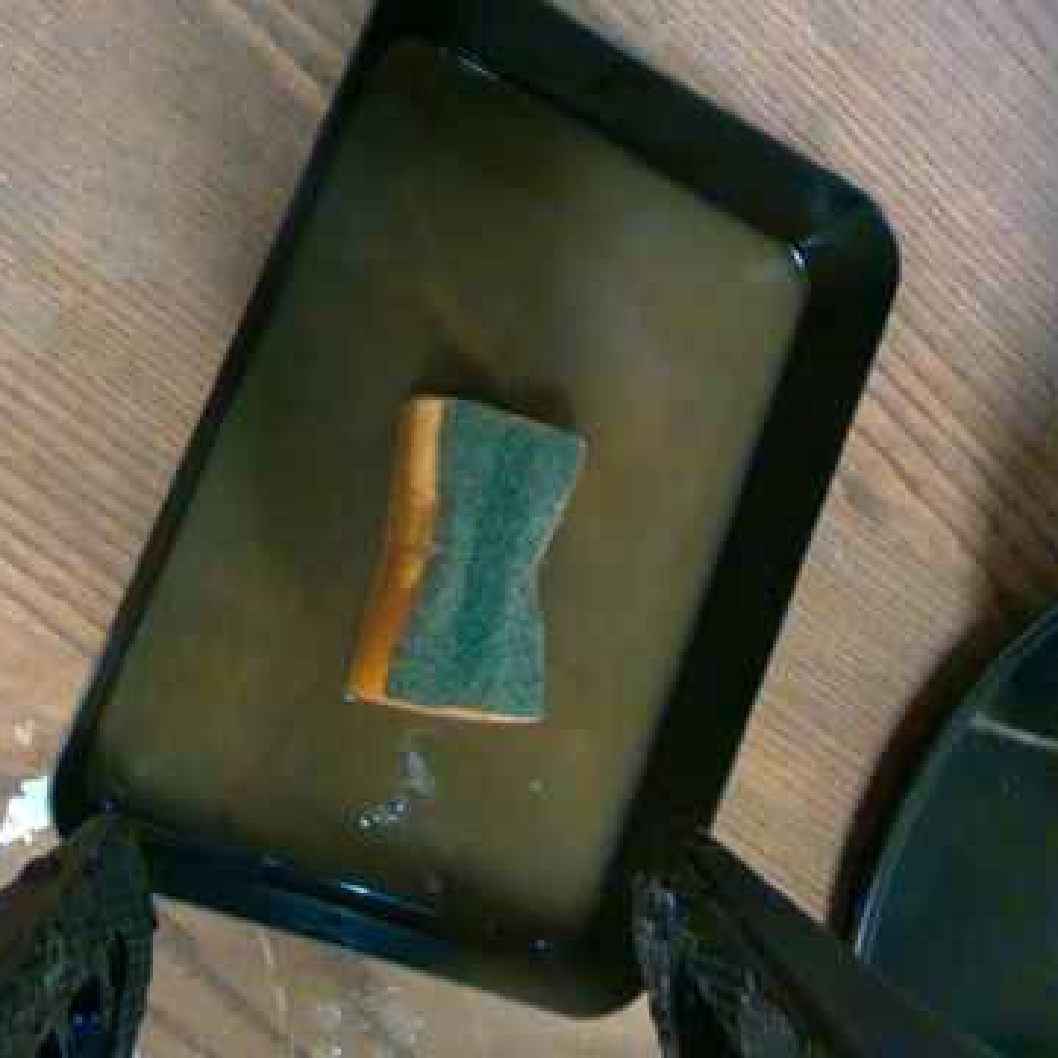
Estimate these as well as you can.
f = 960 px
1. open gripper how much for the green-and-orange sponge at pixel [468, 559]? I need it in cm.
Probably around 5 cm.
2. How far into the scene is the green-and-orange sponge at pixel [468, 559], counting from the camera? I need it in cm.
Maybe 28 cm.
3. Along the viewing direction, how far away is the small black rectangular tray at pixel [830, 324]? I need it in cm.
The camera is 32 cm from the small black rectangular tray at pixel [830, 324].
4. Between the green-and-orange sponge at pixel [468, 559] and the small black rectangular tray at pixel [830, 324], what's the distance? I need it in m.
Around 0.15 m, point to point.
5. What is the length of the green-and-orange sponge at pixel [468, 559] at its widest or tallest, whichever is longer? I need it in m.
0.09 m or so.
